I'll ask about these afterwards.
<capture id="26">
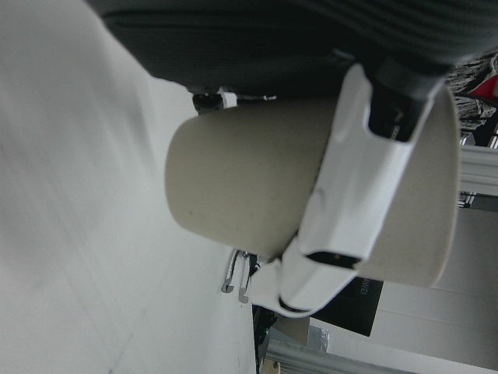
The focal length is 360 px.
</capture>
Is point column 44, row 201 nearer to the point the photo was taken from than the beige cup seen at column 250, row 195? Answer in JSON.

{"result": false}

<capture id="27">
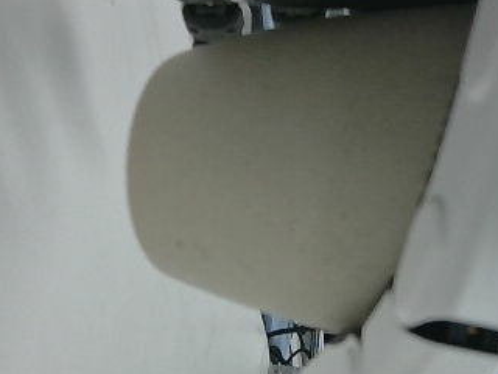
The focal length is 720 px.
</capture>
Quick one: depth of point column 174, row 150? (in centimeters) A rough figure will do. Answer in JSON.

{"result_cm": 13}

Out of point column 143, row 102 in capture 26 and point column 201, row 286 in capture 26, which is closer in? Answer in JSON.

{"result": "point column 143, row 102 in capture 26"}

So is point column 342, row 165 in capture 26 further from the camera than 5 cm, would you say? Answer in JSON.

{"result": true}

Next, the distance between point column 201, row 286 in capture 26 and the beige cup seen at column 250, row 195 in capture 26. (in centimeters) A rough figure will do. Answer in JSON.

{"result_cm": 44}

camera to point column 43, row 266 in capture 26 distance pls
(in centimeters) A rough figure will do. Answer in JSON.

{"result_cm": 23}

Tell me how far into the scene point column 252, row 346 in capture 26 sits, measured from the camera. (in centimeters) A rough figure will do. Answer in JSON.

{"result_cm": 99}

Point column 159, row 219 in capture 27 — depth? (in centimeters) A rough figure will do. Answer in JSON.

{"result_cm": 13}

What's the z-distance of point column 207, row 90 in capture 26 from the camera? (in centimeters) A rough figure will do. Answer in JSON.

{"result_cm": 14}

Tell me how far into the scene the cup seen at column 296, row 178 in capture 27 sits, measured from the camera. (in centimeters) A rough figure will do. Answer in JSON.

{"result_cm": 11}

